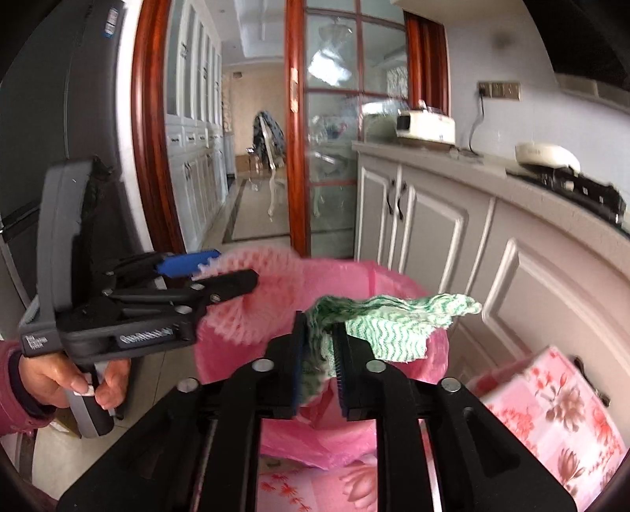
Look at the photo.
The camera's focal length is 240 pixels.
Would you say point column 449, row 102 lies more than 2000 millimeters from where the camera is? no
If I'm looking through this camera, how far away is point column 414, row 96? 104.2 centimeters
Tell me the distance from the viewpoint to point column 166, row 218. 109.7 centimeters
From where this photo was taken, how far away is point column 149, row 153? 87.7 centimeters
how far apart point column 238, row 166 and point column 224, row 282 552.1 centimeters
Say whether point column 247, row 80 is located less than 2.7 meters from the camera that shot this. no
